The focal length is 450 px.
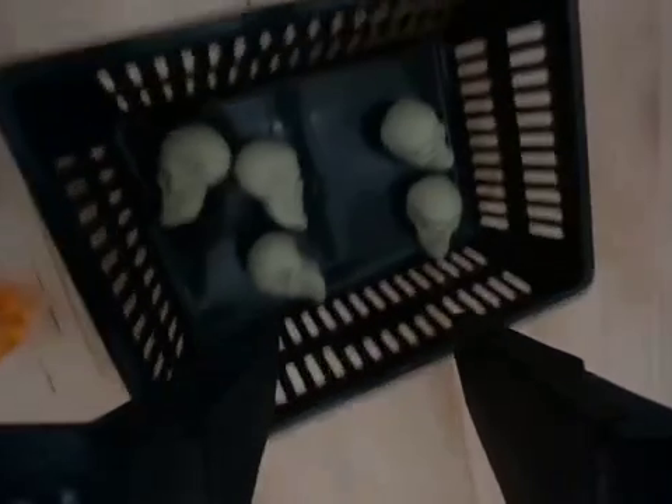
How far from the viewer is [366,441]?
0.213 meters

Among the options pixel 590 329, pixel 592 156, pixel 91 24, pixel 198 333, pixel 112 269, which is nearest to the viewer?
pixel 112 269

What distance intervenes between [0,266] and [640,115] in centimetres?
27.8

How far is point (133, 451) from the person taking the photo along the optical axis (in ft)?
0.135

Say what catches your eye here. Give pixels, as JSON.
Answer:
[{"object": "black mesh bin", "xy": [520, 168]}]

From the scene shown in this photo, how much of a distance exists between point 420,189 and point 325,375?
79 mm

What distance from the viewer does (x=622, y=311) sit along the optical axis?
0.252 meters

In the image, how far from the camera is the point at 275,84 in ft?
0.519

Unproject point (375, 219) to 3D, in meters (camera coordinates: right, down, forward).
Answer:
(0.016, -0.013, 0.184)

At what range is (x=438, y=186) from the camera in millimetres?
174

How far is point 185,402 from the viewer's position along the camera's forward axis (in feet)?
0.204

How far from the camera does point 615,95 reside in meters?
0.213

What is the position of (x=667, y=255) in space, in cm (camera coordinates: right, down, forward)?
(18.6, 0.2, 25.3)

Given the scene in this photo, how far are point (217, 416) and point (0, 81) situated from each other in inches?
3.26

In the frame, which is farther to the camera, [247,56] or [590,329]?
[590,329]

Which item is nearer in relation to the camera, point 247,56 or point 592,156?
point 247,56

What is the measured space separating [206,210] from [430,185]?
8.4cm

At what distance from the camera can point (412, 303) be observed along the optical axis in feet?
0.556
